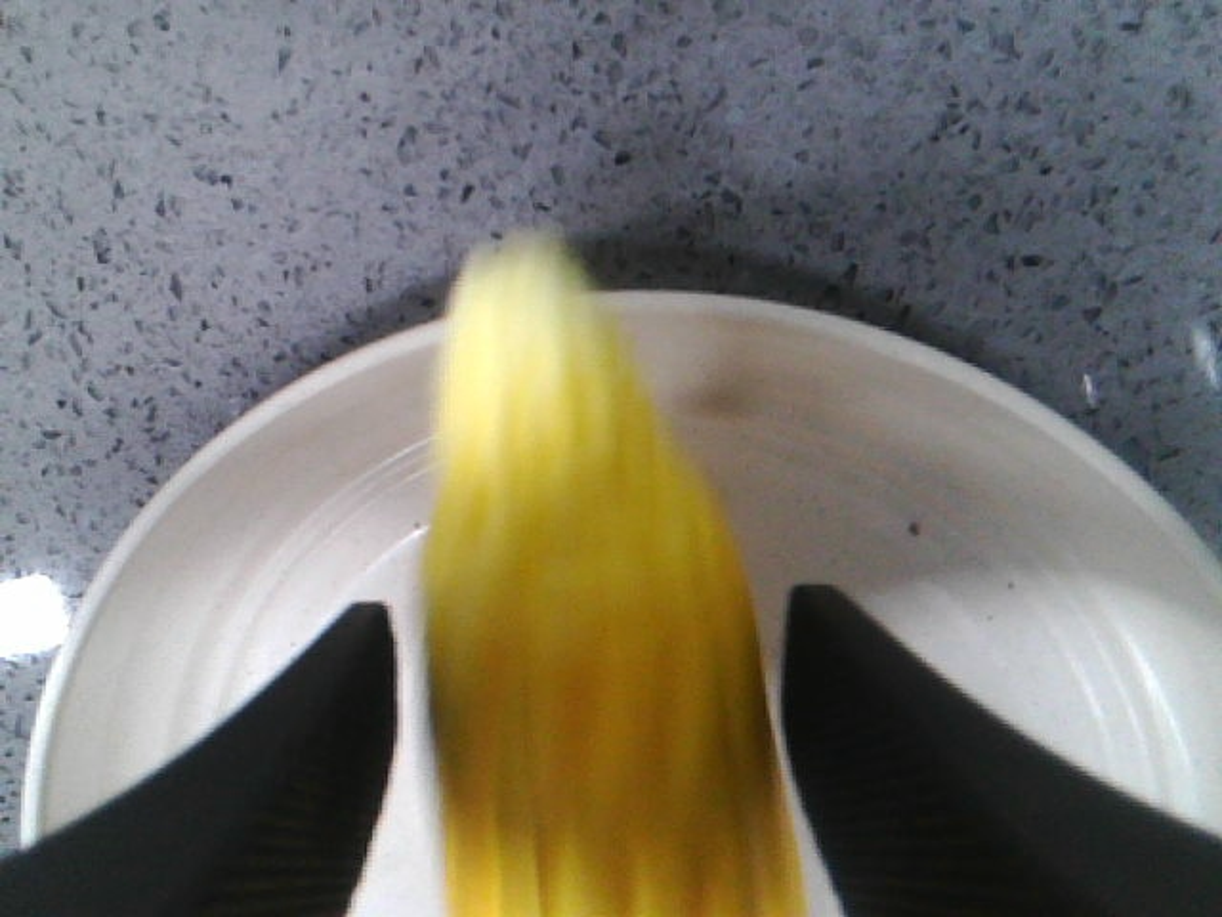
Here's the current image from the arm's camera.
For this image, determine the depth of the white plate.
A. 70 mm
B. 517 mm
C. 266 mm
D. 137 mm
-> D. 137 mm
